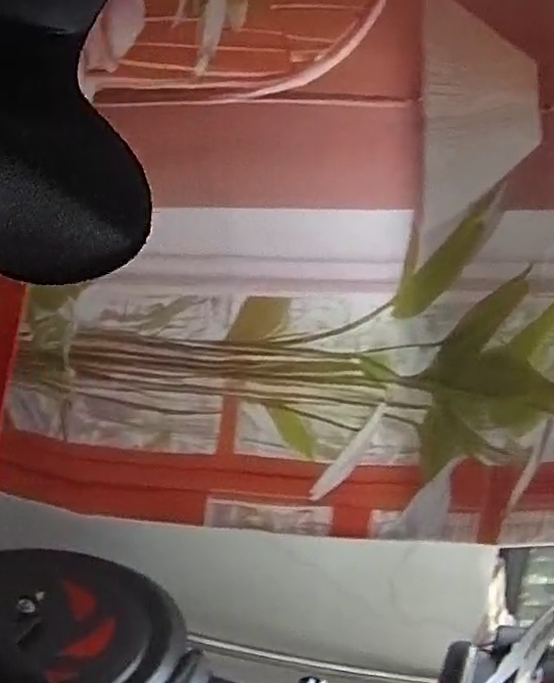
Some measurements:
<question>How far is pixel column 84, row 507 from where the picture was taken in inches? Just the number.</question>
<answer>38.2</answer>
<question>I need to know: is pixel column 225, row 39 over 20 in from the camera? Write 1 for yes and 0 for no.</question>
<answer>1</answer>
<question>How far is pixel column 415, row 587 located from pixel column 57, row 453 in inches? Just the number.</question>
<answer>28.2</answer>
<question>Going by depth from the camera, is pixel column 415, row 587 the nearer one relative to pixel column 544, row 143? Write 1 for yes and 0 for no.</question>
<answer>0</answer>
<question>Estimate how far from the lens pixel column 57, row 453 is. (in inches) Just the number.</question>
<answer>37.6</answer>
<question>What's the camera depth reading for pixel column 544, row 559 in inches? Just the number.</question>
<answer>59.6</answer>
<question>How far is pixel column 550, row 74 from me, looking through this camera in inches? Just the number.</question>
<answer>28.8</answer>
